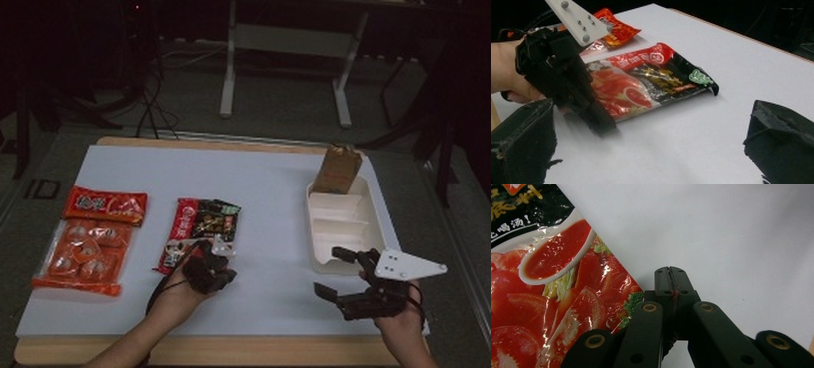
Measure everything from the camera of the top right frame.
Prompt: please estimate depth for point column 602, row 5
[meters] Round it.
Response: ~1.37m

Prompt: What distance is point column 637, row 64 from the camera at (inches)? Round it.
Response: ~17in

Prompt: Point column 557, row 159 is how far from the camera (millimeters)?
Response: ~288mm

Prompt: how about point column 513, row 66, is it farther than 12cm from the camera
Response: Yes

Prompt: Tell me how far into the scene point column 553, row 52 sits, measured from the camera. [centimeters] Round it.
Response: ~25cm

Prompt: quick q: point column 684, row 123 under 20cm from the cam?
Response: No

